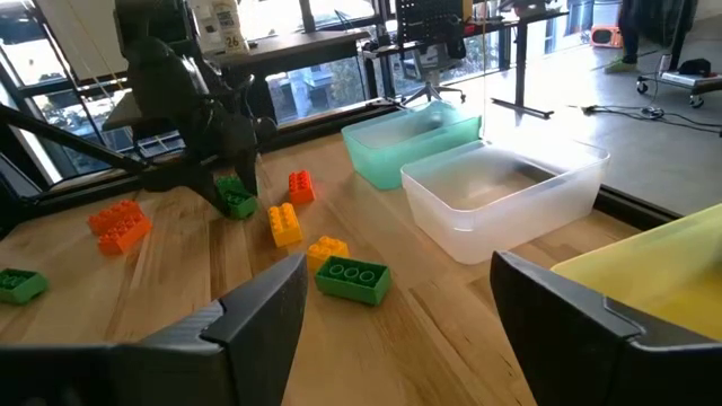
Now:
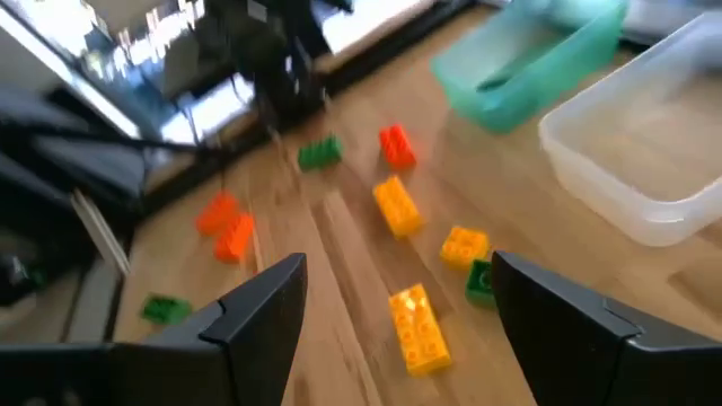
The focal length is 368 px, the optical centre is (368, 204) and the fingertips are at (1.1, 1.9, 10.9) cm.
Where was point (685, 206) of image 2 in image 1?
[472, 215]
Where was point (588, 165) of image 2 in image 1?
[424, 190]
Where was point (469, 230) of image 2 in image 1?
[334, 239]
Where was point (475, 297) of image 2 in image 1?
[321, 280]
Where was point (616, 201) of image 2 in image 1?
[439, 219]
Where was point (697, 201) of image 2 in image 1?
[482, 211]
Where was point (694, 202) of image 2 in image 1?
[480, 212]
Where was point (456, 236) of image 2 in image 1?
[322, 241]
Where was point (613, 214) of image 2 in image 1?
[440, 237]
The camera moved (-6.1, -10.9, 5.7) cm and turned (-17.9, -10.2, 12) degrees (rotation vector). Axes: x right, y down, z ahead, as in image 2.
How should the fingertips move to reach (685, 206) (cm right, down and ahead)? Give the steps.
Same point in image 1: (472, 215)
Lens distortion: small
Without the rotation = (472, 215) rotated by (17.9, 10.2, -12) degrees = (542, 61)
Disparity in y = 61 - 206 = -145 px
Pixels from centre = 61 - 204 = -143 px
Depth = (focal length * move down - pixels from centre * move ahead) / disparity = (368 * (-10.9) - (-143) * 5.7) / (-145) = (-4011.2 - (-815.1)) / (-145) = -3196.1 / (-145) = 22.0 cm
Right of the camera: about 19.2 cm
Down from the camera: about 0.2 cm
From the fingertips = (right, down, depth) - fingertips = (19.2, 0.2, 22.0) - (1.1, 1.9, 10.9) = (18.1, -1.7, 11.1) cm
Would the fingertips close on that exact spot? no
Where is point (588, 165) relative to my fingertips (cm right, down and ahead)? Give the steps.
Same point in image 1: (424, 190)
Lens distortion: small
Without the rotation = (424, 190) rotated by (17.9, 10.2, -12) degrees = (483, 46)
Disparity in y = 46 - 165 = -119 px
Pixels from centre = 46 - 204 = -158 px
Depth = (focal length * move down - pixels from centre * move ahead) / disparity = (368 * (-10.9) - (-158) * 5.7) / (-119) = (-4011.2 - (-900.6)) / (-119) = -3110.6 / (-119) = 26.1 cm
Right of the camera: about 15.8 cm
Down from the camera: about -2.8 cm
From the fingertips = (right, down, depth) - fingertips = (15.8, -2.8, 26.1) - (1.1, 1.9, 10.9) = (14.7, -4.7, 15.2) cm
Would the fingertips close on that exact spot? no
